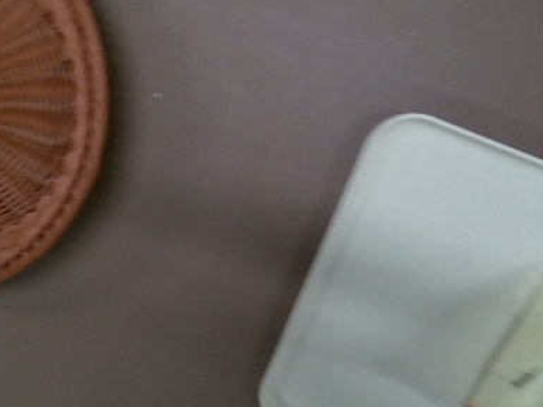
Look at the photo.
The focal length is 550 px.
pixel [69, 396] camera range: 0.45 m.
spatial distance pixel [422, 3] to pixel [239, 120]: 0.15 m.
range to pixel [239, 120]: 0.41 m.
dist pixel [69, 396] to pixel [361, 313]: 0.26 m.
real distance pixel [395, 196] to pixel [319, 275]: 0.08 m.
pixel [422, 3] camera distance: 0.38 m.
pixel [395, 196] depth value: 0.40 m.
